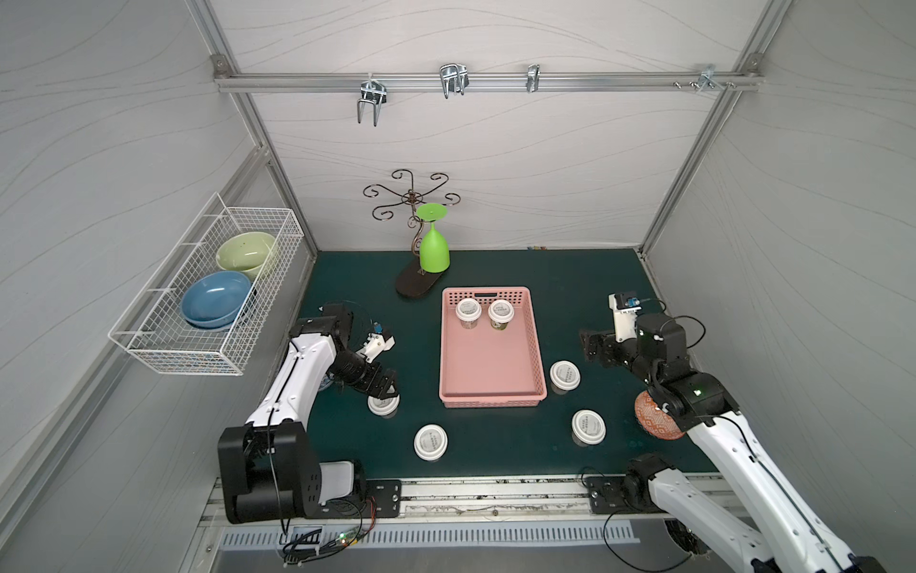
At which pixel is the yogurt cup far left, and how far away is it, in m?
(469, 310), 0.992 m
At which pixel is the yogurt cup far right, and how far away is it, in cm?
(501, 311), 99.7 cm
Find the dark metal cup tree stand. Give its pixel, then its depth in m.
(414, 281), 1.125 m
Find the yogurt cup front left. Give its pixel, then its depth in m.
(430, 442), 0.765 m
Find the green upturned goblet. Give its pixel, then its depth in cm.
(432, 259), 93.1 cm
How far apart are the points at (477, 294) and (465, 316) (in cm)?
9.3
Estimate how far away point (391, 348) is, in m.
0.797
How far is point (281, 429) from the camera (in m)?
0.419
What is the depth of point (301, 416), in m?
0.463
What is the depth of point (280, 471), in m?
0.408
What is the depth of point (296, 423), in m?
0.436
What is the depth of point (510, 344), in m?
0.990
